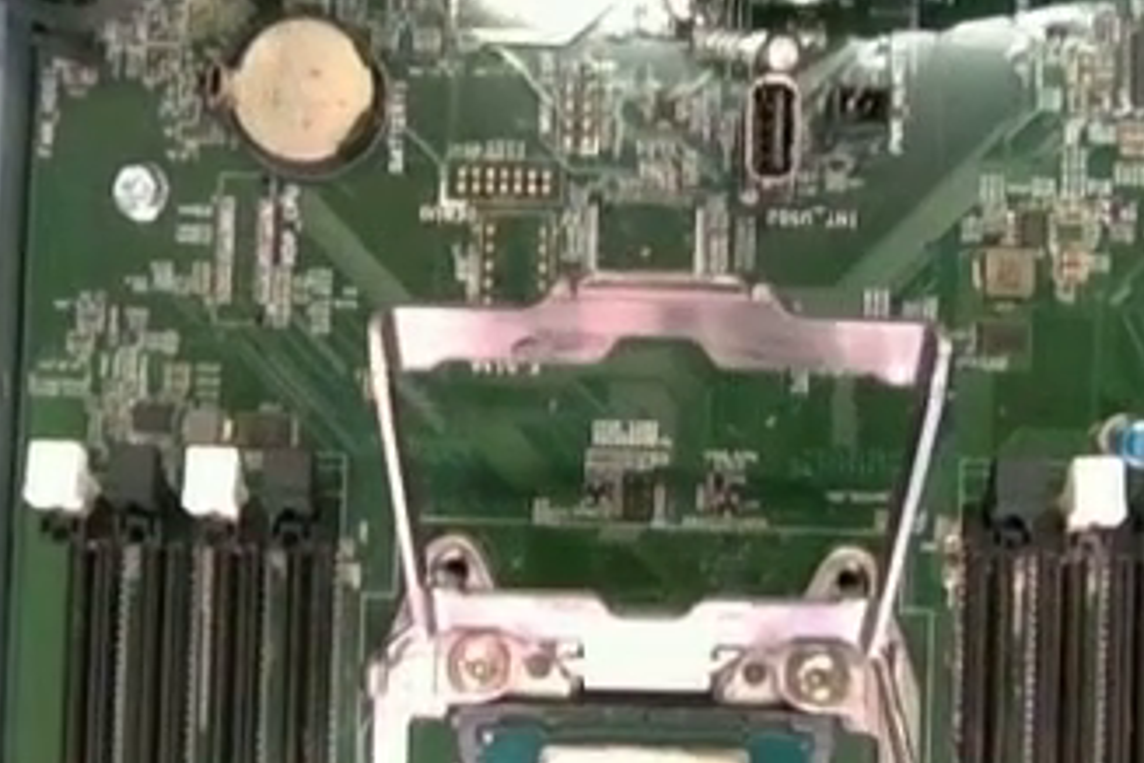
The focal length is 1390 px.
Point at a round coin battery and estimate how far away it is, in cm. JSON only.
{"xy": [299, 89], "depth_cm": 19.2}
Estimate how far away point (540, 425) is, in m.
0.196
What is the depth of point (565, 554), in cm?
19.5
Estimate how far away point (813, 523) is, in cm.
19.5
